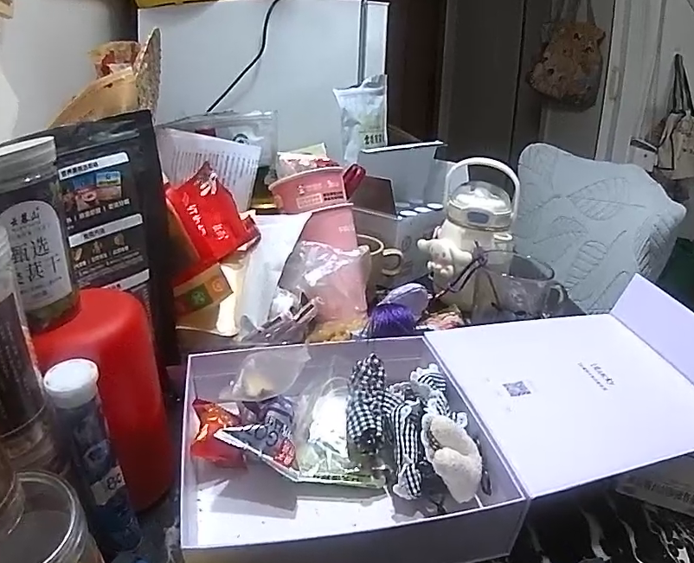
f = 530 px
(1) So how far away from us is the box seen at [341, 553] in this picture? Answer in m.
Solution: 0.286 m.
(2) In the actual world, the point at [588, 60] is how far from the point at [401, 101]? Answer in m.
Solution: 2.018 m.
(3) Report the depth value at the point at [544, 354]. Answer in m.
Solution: 0.458 m.
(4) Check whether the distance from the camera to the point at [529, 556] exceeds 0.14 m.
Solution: Yes.
